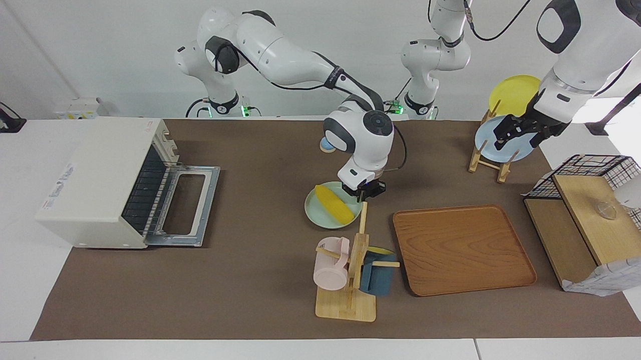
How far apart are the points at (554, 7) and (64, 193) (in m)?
1.144
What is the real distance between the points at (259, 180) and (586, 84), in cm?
87.8
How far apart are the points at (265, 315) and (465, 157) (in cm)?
88.3
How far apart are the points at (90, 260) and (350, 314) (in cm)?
75.9
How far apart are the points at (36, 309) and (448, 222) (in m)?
1.189
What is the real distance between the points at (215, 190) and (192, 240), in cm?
18.2
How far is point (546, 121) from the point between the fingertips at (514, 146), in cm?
13.3
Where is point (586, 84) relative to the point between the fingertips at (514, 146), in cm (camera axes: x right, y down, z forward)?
-1.1, -8.4, -21.6
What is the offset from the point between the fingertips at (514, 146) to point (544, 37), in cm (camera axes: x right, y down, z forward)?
-5.5, -18.4, -17.6
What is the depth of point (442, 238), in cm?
94.6
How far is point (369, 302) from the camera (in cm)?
83.1
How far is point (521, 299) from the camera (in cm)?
85.2
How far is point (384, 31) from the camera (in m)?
1.594
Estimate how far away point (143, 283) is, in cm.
85.9
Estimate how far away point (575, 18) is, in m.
0.522
